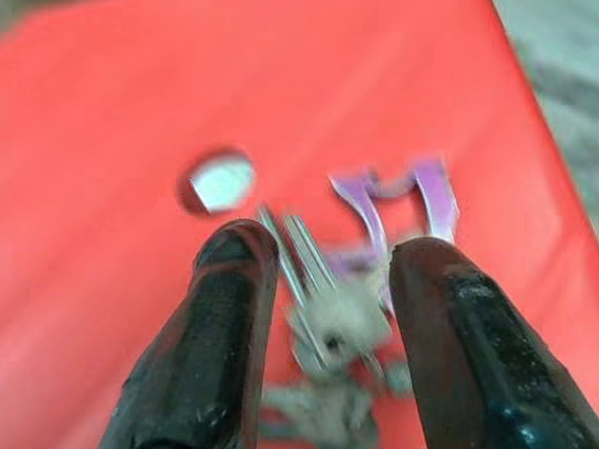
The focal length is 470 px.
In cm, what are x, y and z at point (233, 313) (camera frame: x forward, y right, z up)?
(6.5, -0.9, -1.2)

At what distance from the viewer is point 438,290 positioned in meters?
0.073

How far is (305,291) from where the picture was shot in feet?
0.467

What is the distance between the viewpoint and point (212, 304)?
0.066m

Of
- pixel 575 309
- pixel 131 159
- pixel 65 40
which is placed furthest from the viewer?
pixel 65 40

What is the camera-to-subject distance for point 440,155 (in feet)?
0.530

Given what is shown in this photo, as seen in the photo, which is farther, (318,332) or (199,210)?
(199,210)

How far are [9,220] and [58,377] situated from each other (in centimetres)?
6.9

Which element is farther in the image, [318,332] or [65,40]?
[65,40]

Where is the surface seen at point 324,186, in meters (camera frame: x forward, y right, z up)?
(0.163, 0.009, 0.014)

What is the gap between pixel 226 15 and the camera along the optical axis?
20.7 centimetres

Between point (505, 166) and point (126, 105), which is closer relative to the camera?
point (505, 166)

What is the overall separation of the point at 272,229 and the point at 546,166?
0.096 metres

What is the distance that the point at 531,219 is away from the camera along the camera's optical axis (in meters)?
0.147

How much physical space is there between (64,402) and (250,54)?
0.148 metres

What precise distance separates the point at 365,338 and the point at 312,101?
0.313 ft

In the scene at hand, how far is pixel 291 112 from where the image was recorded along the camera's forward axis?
18.0 centimetres

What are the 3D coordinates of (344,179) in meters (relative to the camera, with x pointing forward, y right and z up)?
(0.163, 0.016, 0.016)

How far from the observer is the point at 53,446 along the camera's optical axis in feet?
0.466

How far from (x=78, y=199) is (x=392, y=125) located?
0.123 meters

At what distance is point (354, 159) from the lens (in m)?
0.166

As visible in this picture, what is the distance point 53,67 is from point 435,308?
211 mm

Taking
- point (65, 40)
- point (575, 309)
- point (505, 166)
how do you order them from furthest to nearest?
point (65, 40) > point (505, 166) > point (575, 309)
